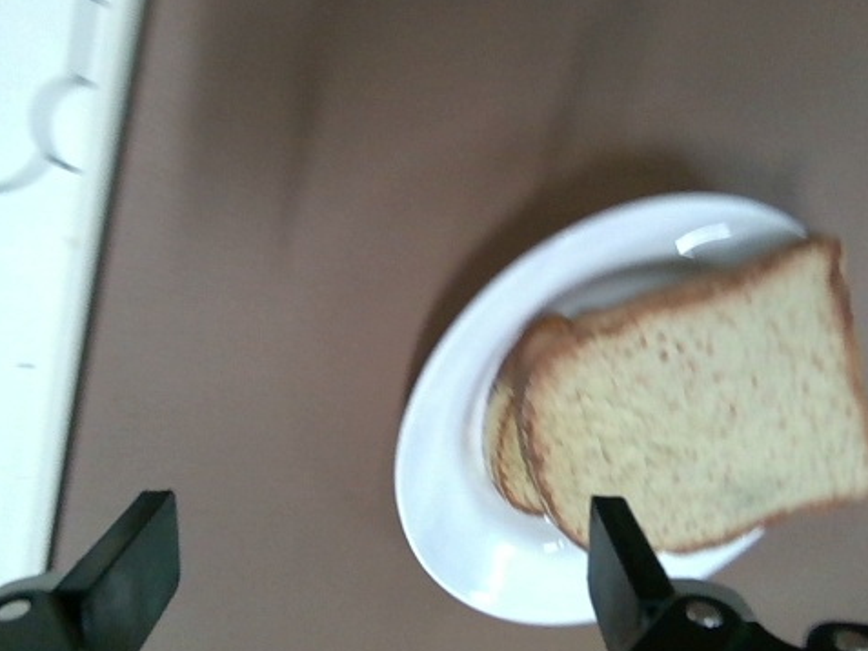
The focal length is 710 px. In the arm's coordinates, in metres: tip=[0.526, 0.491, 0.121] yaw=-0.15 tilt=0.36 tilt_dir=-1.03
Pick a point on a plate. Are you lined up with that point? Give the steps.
Plate: at (457, 519)
Spot straight below the gripper: (327, 286)
Error right in the image ~ 0.048 m
Error up in the image ~ -0.113 m
Image right, in the arm's axes = (cos(yaw), sin(yaw)) = (cos(-0.15), sin(-0.15)) = (0.989, -0.149)
Image up, in the arm's axes = (-sin(yaw), cos(yaw)) = (0.149, 0.989)
Move = error right * image right + error up * image up = 0.048 * (0.989, -0.149) + (-0.113) * (0.149, 0.989) = (0.031, -0.119) m
New position = tip + move = (0.526, 0.491) + (0.031, -0.119) = (0.557, 0.372) m
Length of the move = sqrt(0.031**2 + (-0.119)**2) = 0.123 m
Lined up (within 0.02 m)? 0.123 >= 0.02, so no
